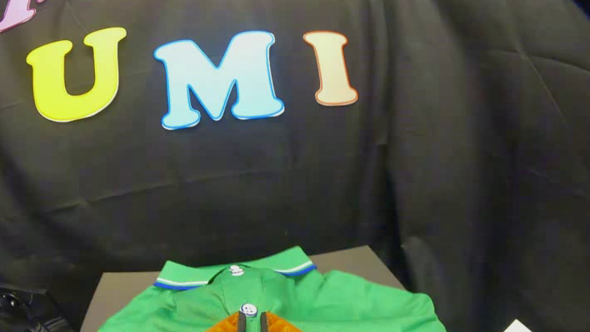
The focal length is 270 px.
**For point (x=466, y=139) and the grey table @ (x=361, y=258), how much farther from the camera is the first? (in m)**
0.389

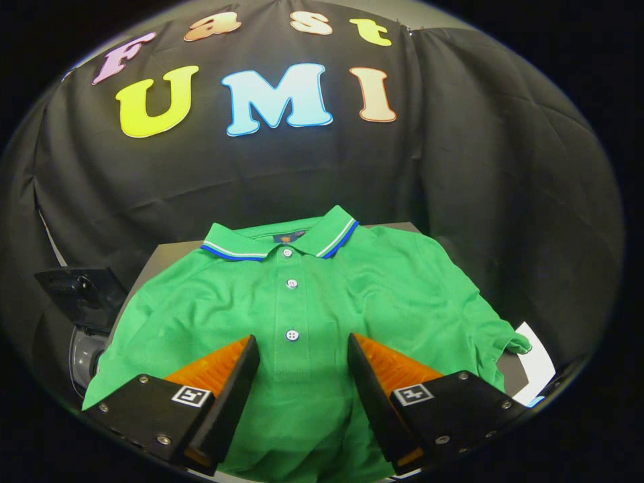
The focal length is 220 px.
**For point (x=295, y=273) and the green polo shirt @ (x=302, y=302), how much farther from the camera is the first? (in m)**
0.030

